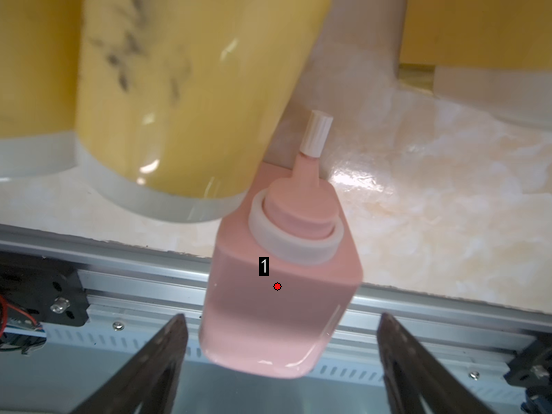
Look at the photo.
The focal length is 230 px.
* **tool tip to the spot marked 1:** 2.9 cm
